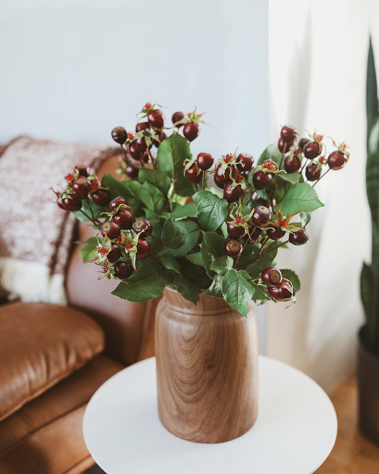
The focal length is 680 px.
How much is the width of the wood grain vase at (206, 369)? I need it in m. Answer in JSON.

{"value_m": 0.145}

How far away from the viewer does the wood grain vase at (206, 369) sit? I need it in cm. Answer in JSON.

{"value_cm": 96.2}

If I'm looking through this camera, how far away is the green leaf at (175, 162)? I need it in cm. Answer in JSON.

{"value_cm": 98.0}

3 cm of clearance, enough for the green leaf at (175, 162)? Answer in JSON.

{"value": false}

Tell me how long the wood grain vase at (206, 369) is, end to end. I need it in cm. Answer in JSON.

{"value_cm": 21.0}

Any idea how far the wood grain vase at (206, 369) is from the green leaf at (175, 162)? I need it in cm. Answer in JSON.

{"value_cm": 29.7}

